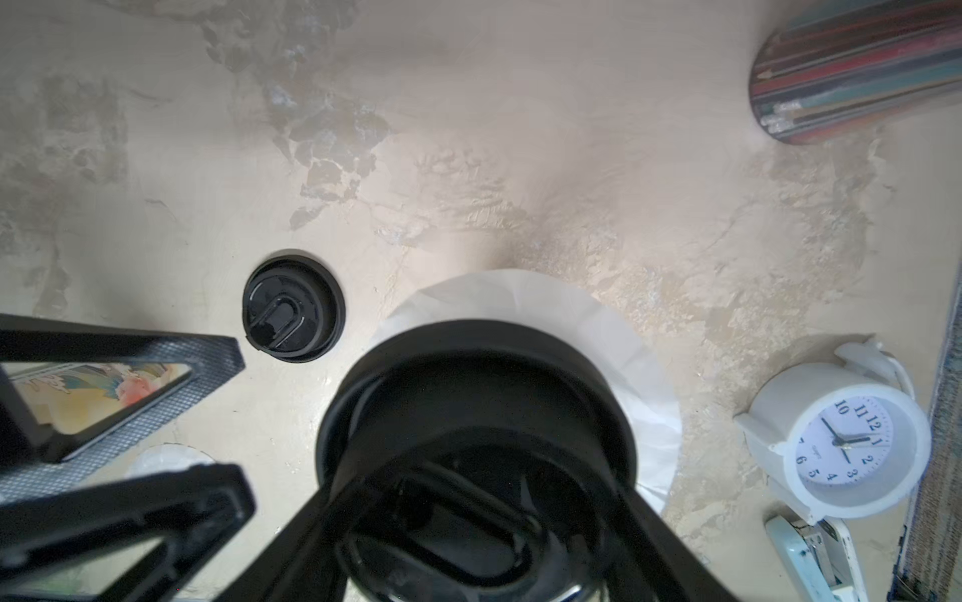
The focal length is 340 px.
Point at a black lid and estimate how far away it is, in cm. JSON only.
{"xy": [292, 291], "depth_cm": 28.4}
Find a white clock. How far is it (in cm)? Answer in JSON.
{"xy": [836, 431], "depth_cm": 26.7}
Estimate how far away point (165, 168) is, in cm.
29.1
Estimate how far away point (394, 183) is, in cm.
28.2
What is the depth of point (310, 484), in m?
0.332
